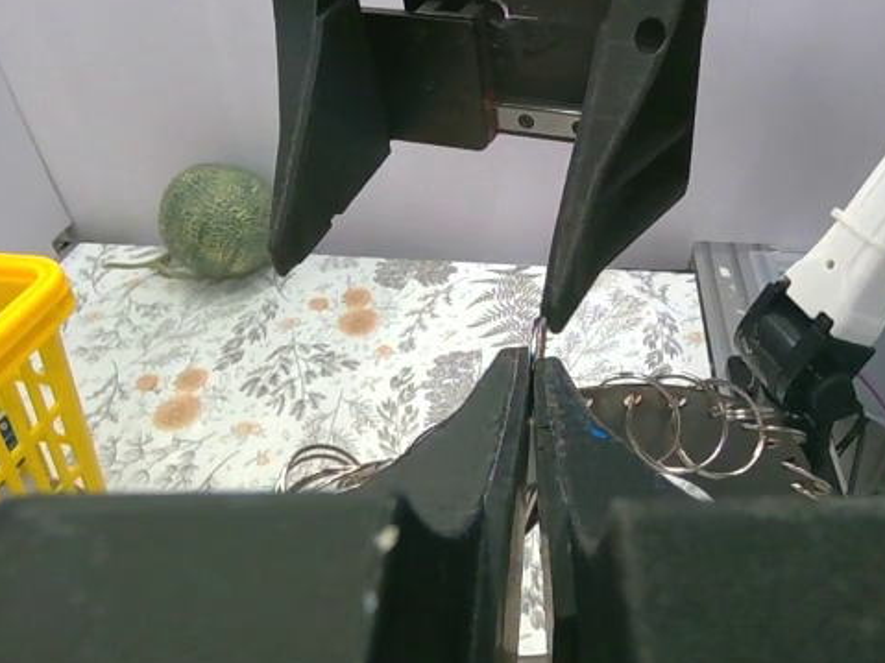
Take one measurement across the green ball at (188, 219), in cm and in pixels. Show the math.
Physical size ≈ 11.2 cm
Opposite edges: (188, 168), (188, 277)
Size in the image = 277 - 168 = 109 px
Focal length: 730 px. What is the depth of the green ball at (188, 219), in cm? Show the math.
Depth = focal length × physical size / size in the image = 730 × 11.2 / 109 = 75.0 cm
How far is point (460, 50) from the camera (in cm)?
23.5
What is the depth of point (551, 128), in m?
0.254
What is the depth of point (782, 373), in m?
0.512
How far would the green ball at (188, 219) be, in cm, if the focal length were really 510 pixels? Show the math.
Depth = focal length × physical size / size in the image = 510 × 11.2 / 109 = 52.4 cm
